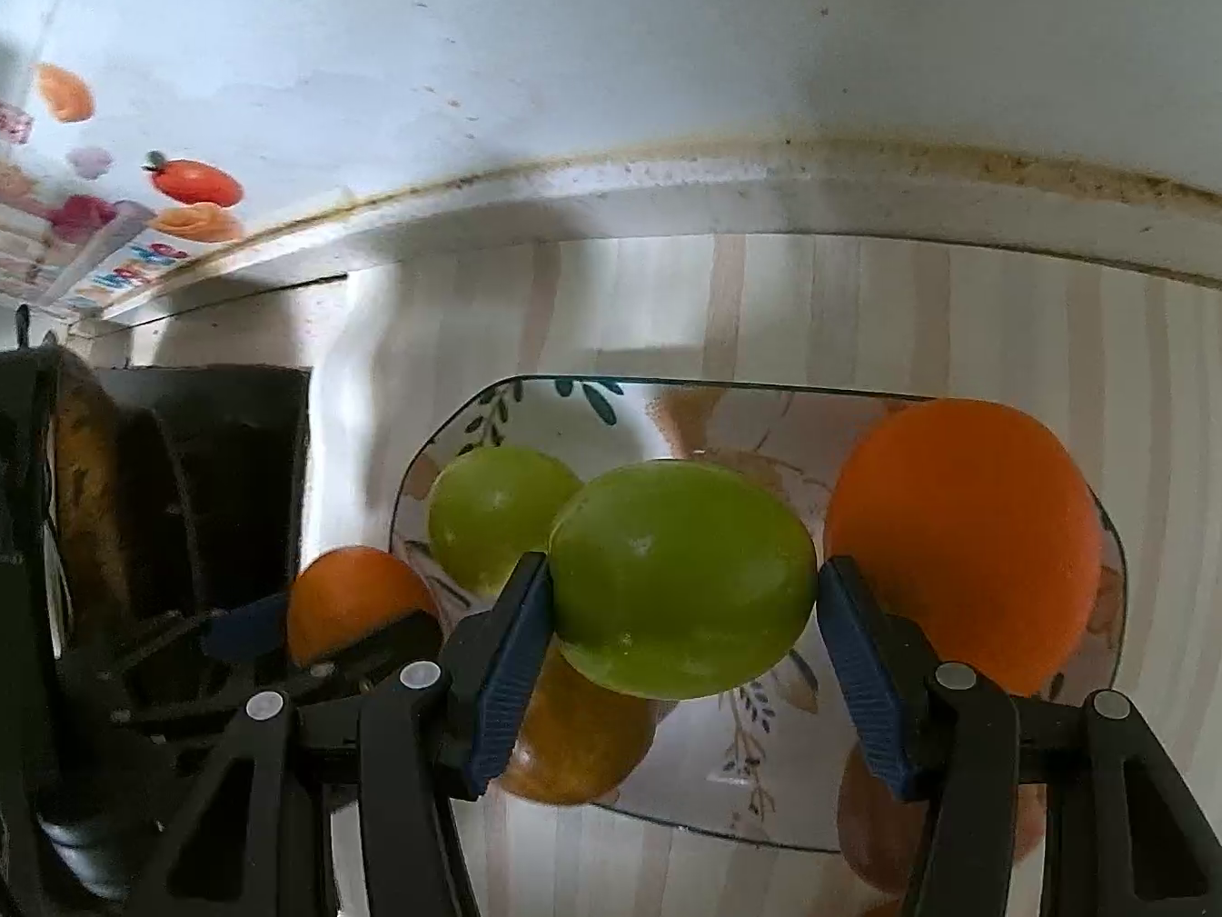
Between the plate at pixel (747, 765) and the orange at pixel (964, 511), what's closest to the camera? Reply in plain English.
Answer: The orange is closer.
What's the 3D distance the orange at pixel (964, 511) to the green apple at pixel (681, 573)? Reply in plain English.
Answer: Around 6.1 cm.
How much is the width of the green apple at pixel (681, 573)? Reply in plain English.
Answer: About 5.1 cm across.
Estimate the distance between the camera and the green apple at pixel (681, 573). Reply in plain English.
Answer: It's roughly 9.6 cm from the lens.
